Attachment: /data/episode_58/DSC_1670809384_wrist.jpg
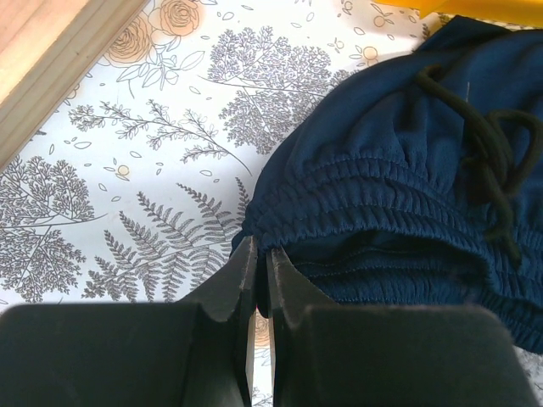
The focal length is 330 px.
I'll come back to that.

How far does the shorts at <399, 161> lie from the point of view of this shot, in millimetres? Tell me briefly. It's about 173 mm away.
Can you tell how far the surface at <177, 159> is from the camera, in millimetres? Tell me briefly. 242 mm, roughly.
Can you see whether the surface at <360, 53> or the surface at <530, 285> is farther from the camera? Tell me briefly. The surface at <360, 53>.
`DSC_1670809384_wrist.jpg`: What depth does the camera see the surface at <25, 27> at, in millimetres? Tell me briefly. Somewhere near 172 mm.
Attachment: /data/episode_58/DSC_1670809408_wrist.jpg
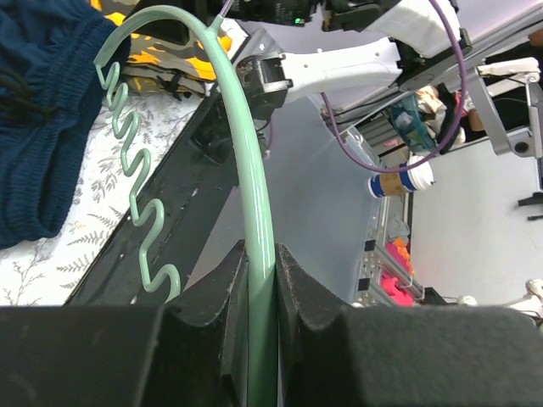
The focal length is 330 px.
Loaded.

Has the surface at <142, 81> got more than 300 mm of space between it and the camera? yes
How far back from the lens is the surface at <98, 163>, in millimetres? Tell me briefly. Estimated at 433 mm.
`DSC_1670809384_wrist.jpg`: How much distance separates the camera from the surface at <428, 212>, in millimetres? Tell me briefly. The depth is 166 mm.
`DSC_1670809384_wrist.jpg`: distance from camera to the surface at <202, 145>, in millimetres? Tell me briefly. Close to 243 mm.
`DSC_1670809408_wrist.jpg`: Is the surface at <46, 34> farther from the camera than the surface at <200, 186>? no
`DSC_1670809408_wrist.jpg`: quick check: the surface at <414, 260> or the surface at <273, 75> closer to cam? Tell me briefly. Going with the surface at <273, 75>.
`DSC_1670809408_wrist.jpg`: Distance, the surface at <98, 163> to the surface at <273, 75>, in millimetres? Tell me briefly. My estimate is 276 mm.
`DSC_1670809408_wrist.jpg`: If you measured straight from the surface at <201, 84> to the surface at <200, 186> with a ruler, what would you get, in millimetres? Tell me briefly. Close to 173 mm.
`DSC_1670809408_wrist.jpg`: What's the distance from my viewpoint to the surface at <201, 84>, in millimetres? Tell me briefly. 556 mm or so.
